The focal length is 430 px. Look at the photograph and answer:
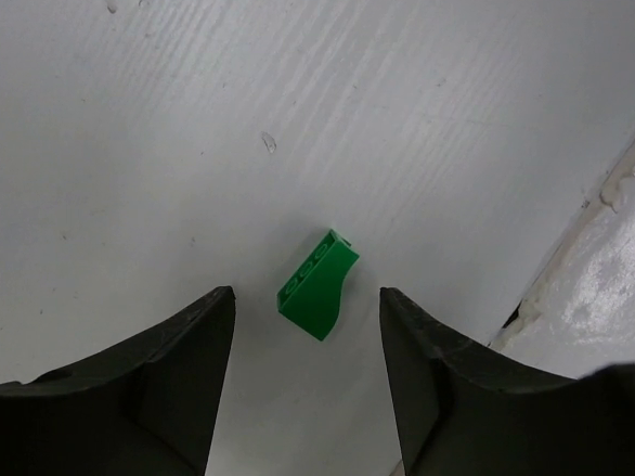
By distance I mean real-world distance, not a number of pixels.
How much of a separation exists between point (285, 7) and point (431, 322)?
0.10 m

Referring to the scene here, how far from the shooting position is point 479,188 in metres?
0.15

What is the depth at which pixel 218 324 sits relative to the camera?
12.9 centimetres

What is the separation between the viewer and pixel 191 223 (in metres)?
0.14

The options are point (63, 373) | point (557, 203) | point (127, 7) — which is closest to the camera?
point (63, 373)

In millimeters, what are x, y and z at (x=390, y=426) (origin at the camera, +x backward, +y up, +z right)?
(-173, -78, 30)

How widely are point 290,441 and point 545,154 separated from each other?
0.15 m

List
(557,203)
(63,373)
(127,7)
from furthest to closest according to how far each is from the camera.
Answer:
(557,203) > (127,7) > (63,373)

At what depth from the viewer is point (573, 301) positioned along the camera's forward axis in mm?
166

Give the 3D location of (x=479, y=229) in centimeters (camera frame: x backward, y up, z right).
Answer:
(-15.6, 0.3, 6.0)

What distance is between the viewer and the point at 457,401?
0.211ft

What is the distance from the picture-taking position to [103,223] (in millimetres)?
141

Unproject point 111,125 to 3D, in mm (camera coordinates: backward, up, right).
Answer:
(-135, 36, -65)

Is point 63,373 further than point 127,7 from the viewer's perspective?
No

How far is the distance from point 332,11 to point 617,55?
10.0 centimetres

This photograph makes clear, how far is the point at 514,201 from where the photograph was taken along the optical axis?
0.509 feet

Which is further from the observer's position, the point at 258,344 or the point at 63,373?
the point at 258,344

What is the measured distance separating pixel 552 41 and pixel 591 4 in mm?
17

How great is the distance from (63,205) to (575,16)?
18.1 cm

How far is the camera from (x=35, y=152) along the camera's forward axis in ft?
0.44

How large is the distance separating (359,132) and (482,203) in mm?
52

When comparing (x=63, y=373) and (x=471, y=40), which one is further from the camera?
(x=471, y=40)

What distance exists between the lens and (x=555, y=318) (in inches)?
6.59
